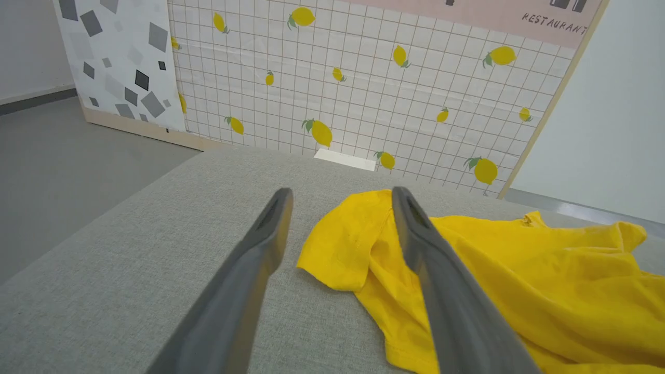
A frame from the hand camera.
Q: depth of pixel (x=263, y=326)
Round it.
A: About 7 in
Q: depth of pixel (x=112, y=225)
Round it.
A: About 10 in
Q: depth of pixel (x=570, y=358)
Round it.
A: About 7 in
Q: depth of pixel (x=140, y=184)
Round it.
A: About 34 in
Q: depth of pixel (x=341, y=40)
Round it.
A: About 30 in
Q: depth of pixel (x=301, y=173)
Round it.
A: About 15 in
